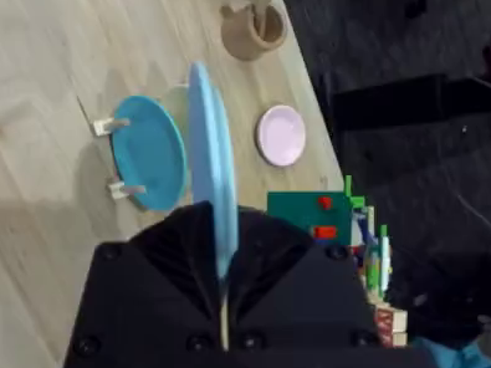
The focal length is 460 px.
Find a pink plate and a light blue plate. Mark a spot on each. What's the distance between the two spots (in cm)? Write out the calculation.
Pink plate: at (281, 126), depth ≈ 60.4 cm
Light blue plate: at (148, 152), depth ≈ 43.7 cm
Gap across the image ≈ 15.8 cm
Depth gap = 60.4 - 43.7 = 16.7 cm
Total distance = sqrt(gap across the image^2 + depth gap^2) = sqrt(15.8^2 + 16.7^2) = 23.0 cm
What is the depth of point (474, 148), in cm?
247.0
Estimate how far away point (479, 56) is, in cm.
247.0
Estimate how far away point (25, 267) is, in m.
0.444
